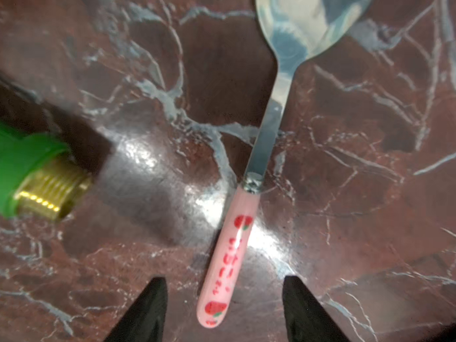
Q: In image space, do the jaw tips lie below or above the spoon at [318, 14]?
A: Below.
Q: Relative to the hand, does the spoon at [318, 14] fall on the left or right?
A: Right.
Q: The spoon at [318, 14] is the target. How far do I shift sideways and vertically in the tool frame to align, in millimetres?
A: 26 millimetres right, then 94 millimetres up.
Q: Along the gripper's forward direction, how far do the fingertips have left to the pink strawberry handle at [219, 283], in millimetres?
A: Roughly 5 millimetres.
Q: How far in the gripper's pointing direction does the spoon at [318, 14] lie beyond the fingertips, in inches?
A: Roughly 0.4 inches.
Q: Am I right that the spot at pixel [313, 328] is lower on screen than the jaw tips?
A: Yes.
